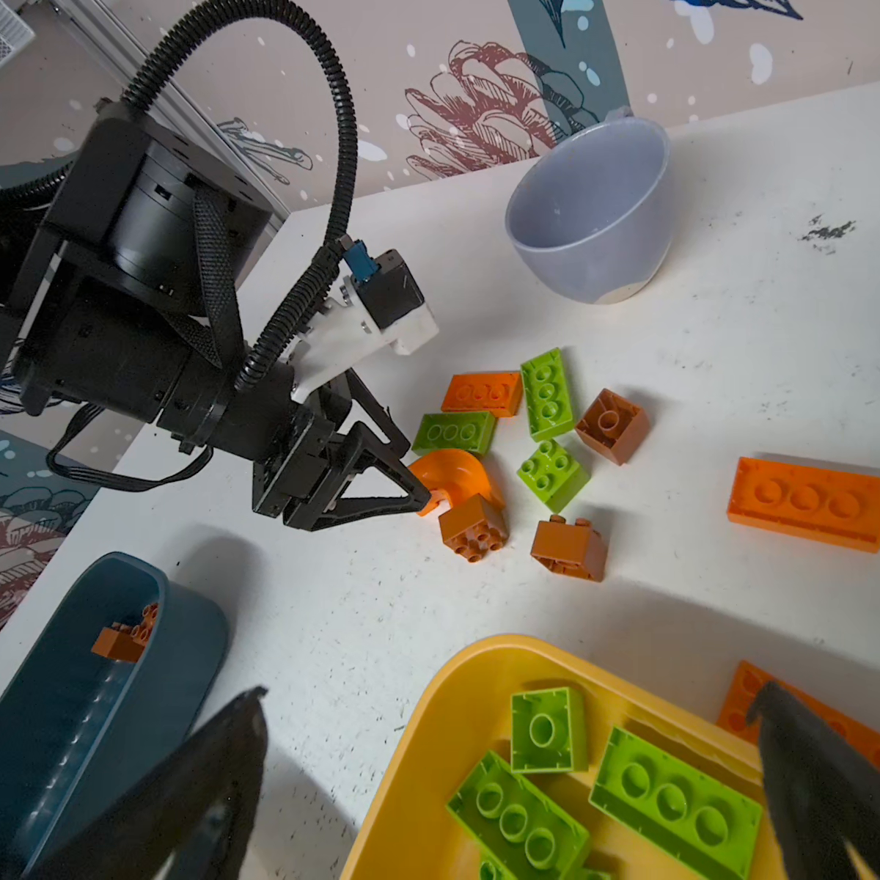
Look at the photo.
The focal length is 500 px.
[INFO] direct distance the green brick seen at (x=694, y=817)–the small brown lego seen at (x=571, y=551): 11.4 cm
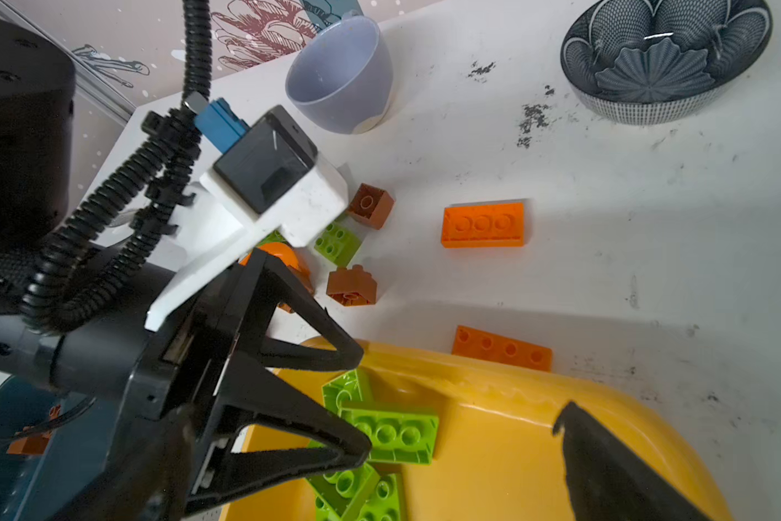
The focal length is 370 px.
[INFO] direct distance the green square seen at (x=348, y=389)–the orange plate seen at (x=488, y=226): 15.6 cm
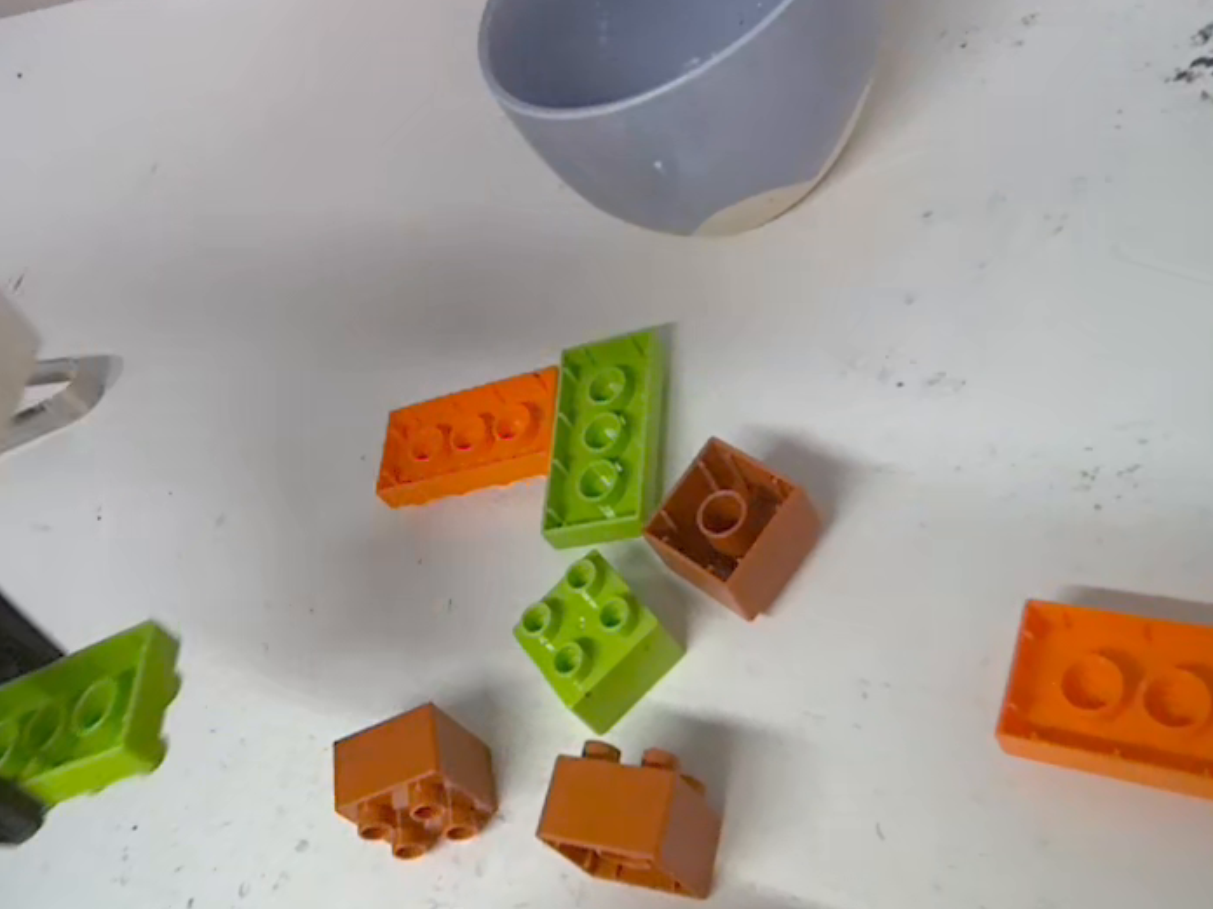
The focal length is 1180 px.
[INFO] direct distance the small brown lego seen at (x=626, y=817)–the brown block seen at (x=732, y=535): 7.4 cm
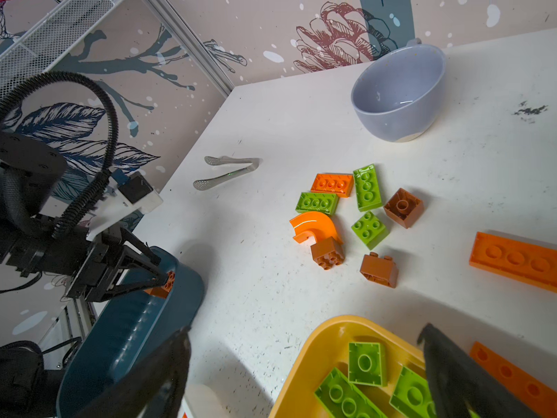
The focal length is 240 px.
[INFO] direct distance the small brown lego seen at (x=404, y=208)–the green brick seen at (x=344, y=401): 19.8 cm
